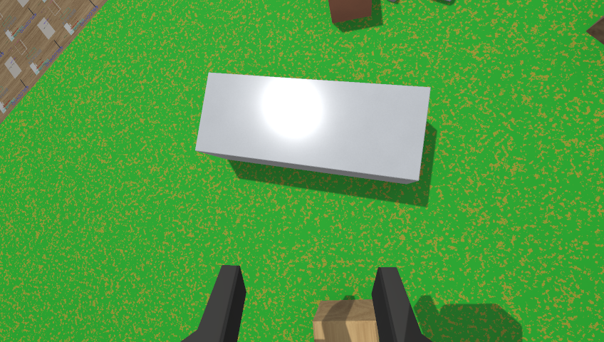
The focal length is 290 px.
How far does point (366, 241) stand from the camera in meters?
0.219

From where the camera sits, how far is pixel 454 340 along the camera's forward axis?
0.661 feet

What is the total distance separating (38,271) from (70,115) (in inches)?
6.17

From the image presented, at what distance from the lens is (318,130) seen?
183 mm

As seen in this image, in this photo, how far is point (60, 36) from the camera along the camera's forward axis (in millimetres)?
1505

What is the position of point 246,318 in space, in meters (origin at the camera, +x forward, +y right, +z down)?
(0.234, -0.045, 0.120)

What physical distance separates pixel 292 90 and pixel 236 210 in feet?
0.371

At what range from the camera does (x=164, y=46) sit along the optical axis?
0.273 m

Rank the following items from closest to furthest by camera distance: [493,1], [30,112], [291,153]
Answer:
[291,153] → [493,1] → [30,112]

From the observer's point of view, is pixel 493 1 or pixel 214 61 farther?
pixel 214 61

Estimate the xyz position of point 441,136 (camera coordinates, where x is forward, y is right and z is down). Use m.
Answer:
(0.215, 0.104, -0.026)

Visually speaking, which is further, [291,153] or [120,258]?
[120,258]

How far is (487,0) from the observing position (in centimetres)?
21.6

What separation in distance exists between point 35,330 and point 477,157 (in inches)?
16.56

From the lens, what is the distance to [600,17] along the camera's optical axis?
20.0 cm

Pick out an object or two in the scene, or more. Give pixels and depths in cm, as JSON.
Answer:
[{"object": "block", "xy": [316, 125], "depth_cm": 18.4}, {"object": "cube", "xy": [345, 321], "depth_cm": 18.0}]

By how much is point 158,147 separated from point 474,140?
263mm

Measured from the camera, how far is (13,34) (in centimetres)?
157.6
